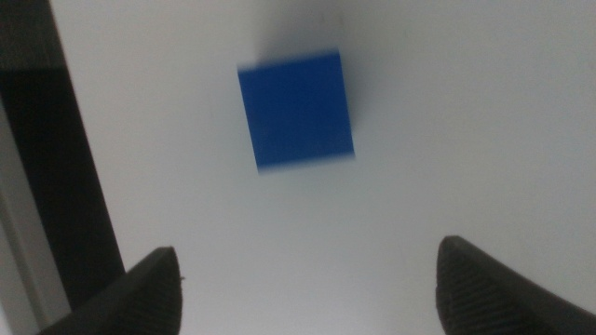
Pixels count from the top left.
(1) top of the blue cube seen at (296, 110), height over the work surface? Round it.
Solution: It reaches 2 inches.
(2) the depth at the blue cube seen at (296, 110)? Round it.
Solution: That's 8 inches.
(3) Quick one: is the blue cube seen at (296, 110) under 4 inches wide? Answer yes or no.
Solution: yes
